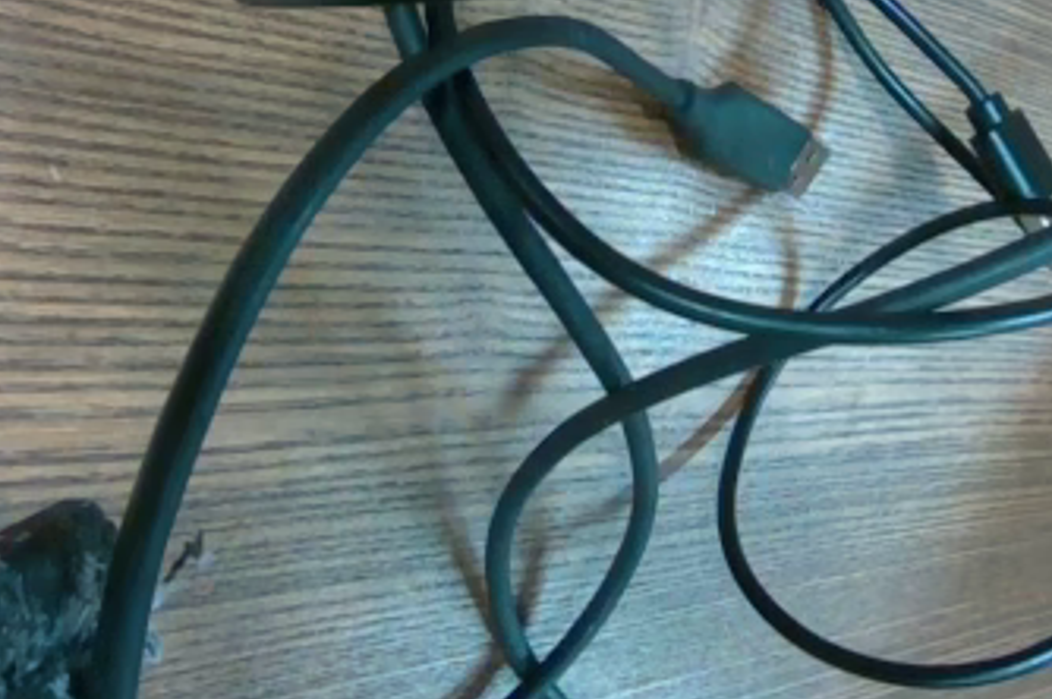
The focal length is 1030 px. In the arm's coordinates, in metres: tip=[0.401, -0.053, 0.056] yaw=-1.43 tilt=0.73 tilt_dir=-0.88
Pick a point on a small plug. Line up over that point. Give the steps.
Small plug: at (738, 136)
Going straight down, the gripper lands at: (322, 389)
Offset right in the image ≈ 0.077 m
Offset up in the image ≈ 0.038 m
Image right, in the arm's axes = (cos(yaw), sin(yaw)) = (cos(-1.43), sin(-1.43)) = (0.140, -0.990)
Image up, in the arm's axes = (-sin(yaw), cos(yaw)) = (0.990, 0.140)
Move = offset right · image right + offset up · image up = 0.077 · (0.140, -0.990) + 0.038 · (0.990, 0.140) = (0.048, -0.071) m
Target = tip + move = (0.401, -0.053) + (0.048, -0.071) = (0.449, -0.124) m
Distance to move = √(0.048² + (-0.071)²) = 0.086 m
Lined up to begin with (within 0.02 m)? 0.086 ≥ 0.02, so no
